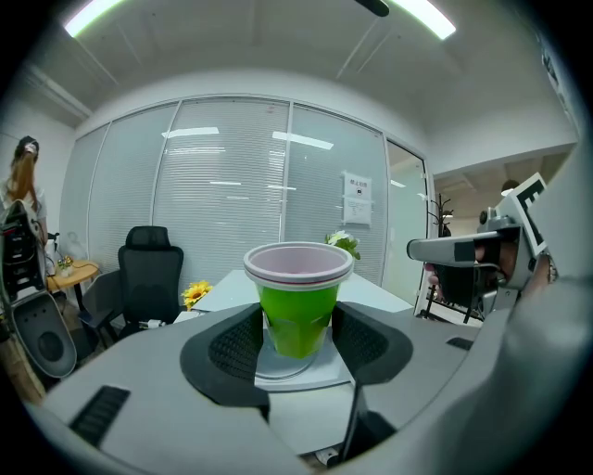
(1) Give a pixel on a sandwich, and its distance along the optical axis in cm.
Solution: I'd need a view that shows the sandwich, and this one doesn't.
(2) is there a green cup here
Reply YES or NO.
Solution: YES.
